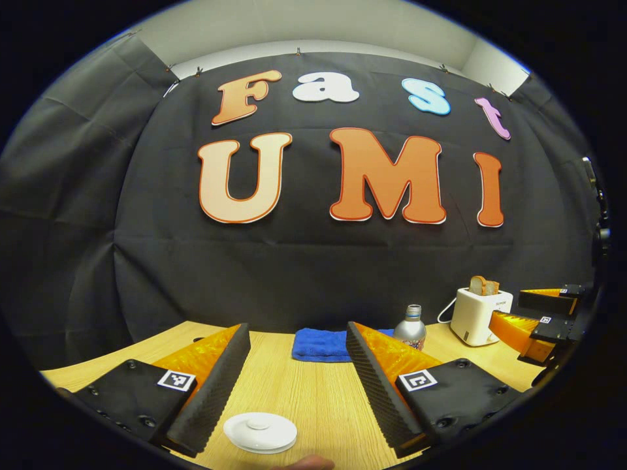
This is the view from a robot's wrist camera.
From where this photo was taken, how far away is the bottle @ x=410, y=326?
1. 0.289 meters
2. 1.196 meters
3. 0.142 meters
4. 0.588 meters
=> 1
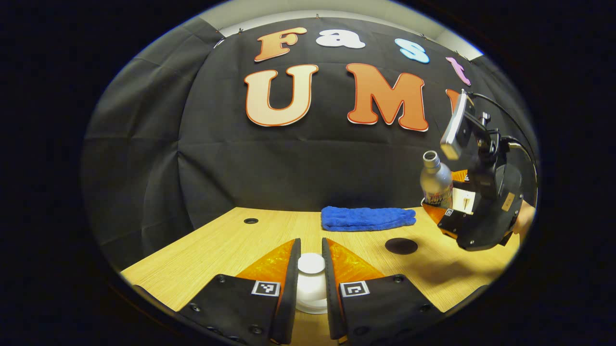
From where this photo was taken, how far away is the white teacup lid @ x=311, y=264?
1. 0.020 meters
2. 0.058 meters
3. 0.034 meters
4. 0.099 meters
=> 4
